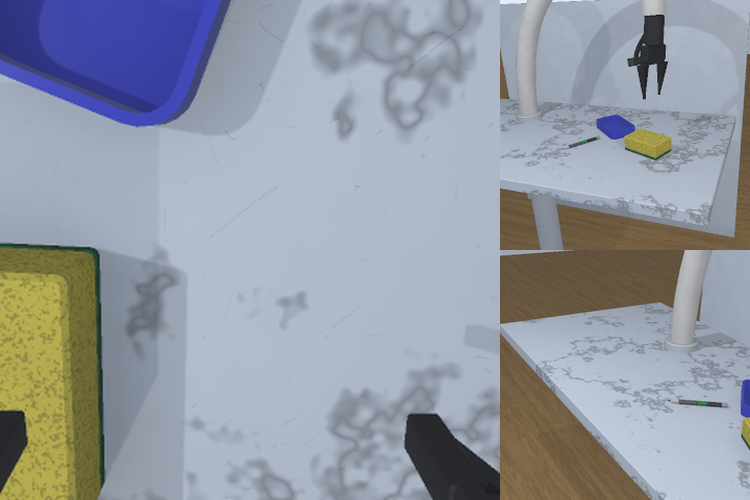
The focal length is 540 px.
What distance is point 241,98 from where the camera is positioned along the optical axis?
0.19 m

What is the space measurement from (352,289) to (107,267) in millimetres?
95

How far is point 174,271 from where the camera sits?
20.8 centimetres

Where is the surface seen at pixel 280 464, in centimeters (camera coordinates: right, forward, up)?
(1.2, 22.8, -9.0)

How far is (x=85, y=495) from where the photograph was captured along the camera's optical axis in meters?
0.20

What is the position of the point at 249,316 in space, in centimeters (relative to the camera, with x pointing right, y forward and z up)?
(0.0, 21.2, -2.6)

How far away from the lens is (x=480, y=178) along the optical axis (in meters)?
0.20

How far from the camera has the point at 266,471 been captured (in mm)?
229

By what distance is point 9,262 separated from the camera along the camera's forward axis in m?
0.18

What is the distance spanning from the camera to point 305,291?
0.21 meters

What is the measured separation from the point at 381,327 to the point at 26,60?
16.4 cm

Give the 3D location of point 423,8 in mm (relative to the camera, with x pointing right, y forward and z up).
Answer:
(57, 185, 80)

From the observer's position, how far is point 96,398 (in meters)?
0.21

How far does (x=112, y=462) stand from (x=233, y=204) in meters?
0.12

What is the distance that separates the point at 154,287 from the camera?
21.0cm
